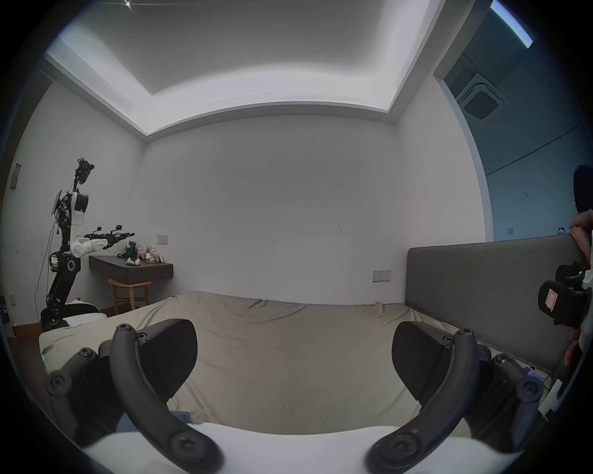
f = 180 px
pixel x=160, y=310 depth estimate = 84 cm
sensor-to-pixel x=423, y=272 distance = 109 cm
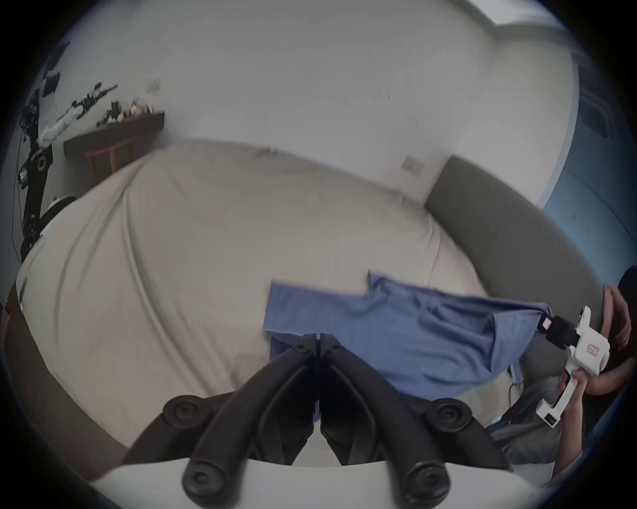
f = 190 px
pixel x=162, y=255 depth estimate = 35 cm
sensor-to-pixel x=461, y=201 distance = 96 cm
